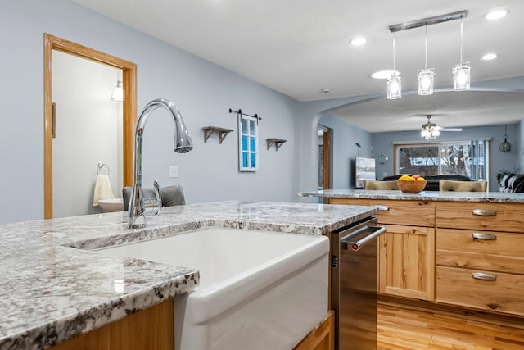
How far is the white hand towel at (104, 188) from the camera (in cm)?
363.3
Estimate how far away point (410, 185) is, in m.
2.979
